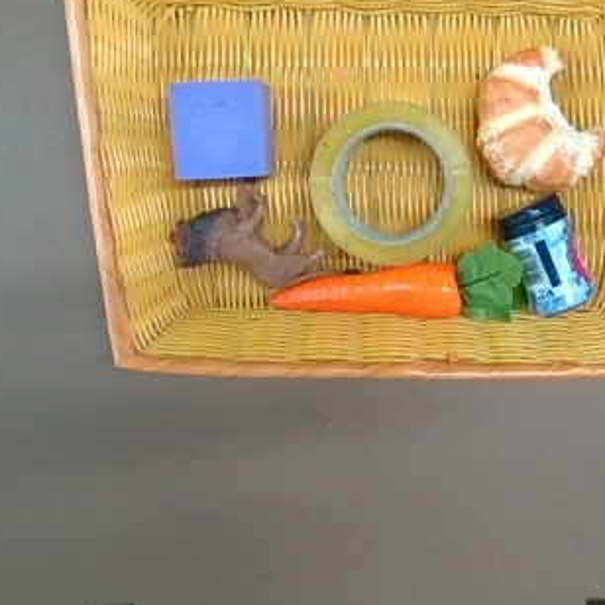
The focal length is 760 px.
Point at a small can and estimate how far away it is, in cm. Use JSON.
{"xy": [539, 236], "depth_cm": 52.9}
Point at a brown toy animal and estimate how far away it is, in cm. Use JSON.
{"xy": [224, 234], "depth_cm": 54.6}
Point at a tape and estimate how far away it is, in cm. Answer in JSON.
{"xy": [378, 246], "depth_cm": 53.9}
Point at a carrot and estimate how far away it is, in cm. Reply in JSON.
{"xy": [421, 289], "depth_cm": 55.0}
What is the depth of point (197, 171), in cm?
50.4
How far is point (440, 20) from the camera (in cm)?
53.9
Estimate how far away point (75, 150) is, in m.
0.563
